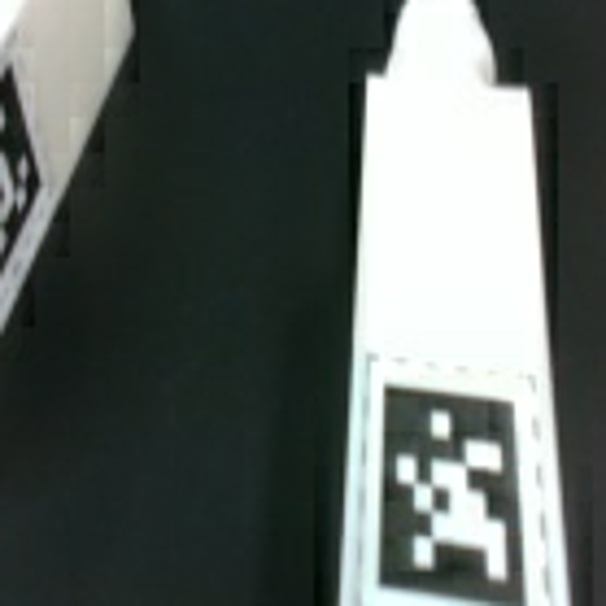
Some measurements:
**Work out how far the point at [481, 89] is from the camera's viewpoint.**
13.1 cm

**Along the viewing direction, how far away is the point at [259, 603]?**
12.4 cm

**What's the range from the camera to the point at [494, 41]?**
18.5 cm

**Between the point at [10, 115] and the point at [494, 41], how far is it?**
11.9 cm

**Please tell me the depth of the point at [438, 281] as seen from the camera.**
11.2 cm

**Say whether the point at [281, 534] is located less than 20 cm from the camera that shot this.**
Yes

